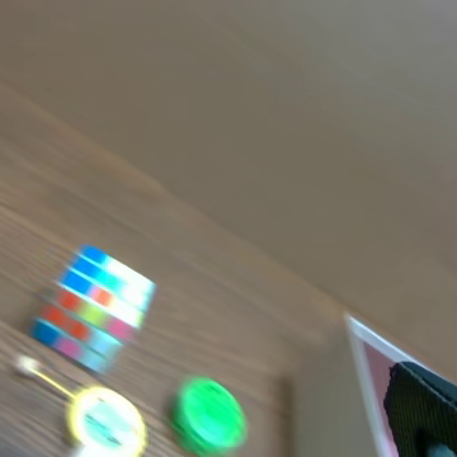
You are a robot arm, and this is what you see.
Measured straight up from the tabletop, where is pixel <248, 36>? Its height is 23.6 cm.
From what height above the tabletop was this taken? The camera is at 24.4 cm.
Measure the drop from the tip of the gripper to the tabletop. The drop is 17.7 cm.
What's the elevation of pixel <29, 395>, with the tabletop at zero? It's 0.0 cm up.
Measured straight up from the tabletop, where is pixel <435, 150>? It's 25.4 cm up.
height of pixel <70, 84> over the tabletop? Its height is 5.5 cm.
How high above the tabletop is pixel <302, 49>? Its height is 25.9 cm.
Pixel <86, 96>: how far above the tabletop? Its height is 5.2 cm.
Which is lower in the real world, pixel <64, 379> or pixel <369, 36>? Pixel <64, 379> is lower.
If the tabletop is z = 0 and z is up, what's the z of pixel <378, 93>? Its height is 26.9 cm.
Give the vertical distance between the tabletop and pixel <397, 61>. It's 30.9 cm up.
